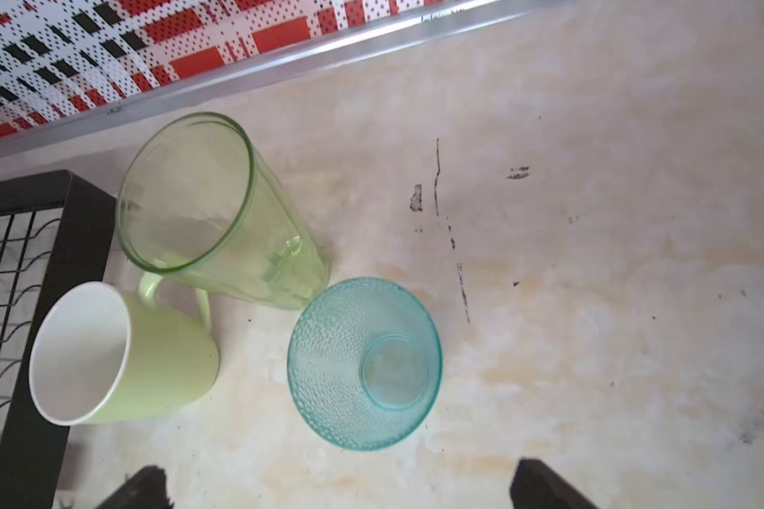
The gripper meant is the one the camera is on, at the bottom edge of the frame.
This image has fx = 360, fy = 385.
Query: How far sideways must you move the gripper to be aligned with the teal tumbler? [inches] Return JSON. Use signs: + is left.
Result: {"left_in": -0.7}
Query: Checking alignment with the pale green mug at 113,338: does the arm go left or right? Return JSON.
Result: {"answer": "left"}
Query: Depth of the teal tumbler from the viewer? [inches] Return JSON.
Result: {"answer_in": 11.0}
